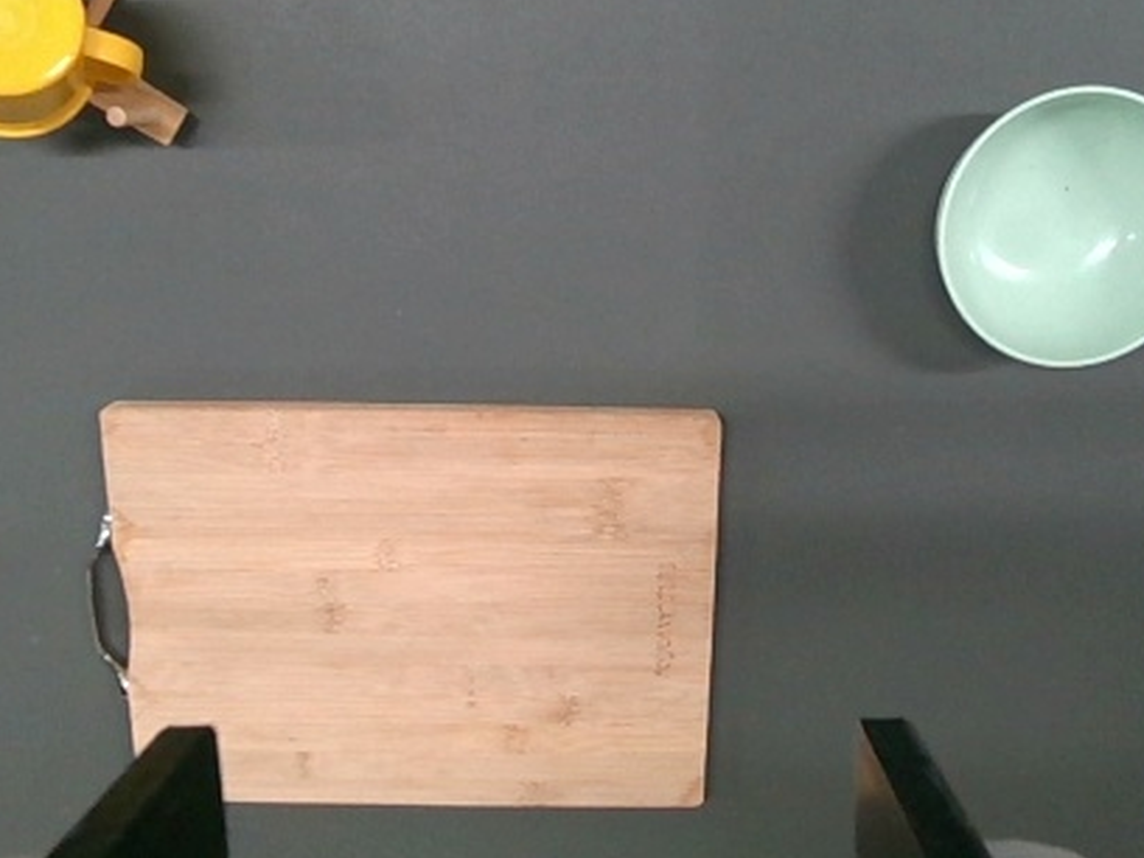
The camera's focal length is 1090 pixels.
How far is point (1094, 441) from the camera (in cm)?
60.1
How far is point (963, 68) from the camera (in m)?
0.553
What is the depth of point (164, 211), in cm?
56.3
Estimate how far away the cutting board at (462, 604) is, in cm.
60.7
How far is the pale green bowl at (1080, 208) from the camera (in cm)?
53.5
